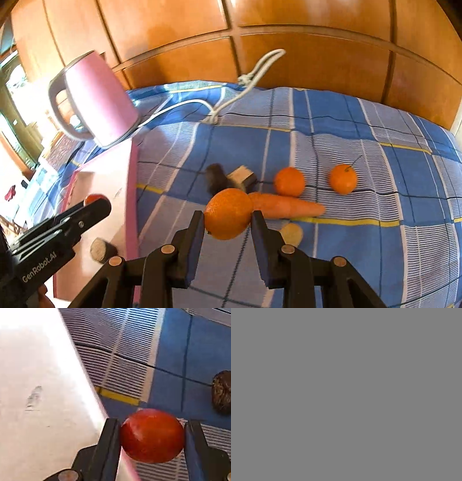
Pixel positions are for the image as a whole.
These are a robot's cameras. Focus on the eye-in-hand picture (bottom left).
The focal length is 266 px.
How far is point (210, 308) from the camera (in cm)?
37.3
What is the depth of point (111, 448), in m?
0.098
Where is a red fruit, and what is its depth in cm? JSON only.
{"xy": [152, 436], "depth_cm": 11.3}
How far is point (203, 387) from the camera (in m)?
0.269
